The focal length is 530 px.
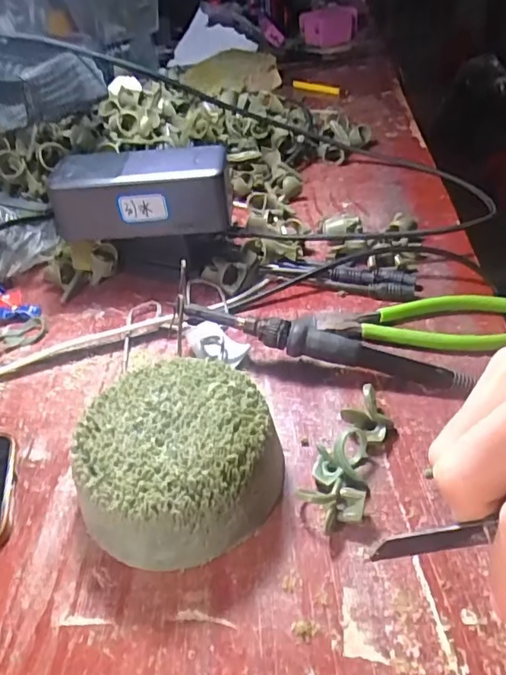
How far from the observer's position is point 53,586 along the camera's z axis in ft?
0.840

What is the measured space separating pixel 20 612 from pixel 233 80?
0.664 meters

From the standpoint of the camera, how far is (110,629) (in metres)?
0.239

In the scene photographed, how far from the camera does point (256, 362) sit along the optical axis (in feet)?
1.197

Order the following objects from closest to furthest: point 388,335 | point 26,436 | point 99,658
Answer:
point 99,658 → point 26,436 → point 388,335

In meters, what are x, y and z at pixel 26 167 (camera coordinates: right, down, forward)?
(-0.197, -0.148, 0.461)

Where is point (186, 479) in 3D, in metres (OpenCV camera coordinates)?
(-0.031, 0.065, 0.244)

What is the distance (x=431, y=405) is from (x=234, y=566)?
0.153 m

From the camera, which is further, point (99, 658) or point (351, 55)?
point (351, 55)

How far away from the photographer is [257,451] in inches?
10.17

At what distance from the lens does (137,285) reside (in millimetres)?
443

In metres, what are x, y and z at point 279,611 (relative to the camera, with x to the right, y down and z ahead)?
(0.012, 0.124, 0.239)

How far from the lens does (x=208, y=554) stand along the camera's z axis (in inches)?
10.07

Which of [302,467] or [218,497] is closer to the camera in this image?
[218,497]

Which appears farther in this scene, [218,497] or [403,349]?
[403,349]

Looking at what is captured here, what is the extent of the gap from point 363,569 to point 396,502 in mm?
42

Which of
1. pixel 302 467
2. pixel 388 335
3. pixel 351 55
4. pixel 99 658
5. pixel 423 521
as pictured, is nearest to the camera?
pixel 99 658

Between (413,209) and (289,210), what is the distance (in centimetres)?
11.7

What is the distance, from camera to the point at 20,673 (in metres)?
0.227

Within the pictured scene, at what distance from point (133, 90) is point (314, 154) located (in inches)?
8.37

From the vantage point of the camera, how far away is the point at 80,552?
0.268 meters

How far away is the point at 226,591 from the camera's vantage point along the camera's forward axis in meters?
0.248

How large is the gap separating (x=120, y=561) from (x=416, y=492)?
156 mm
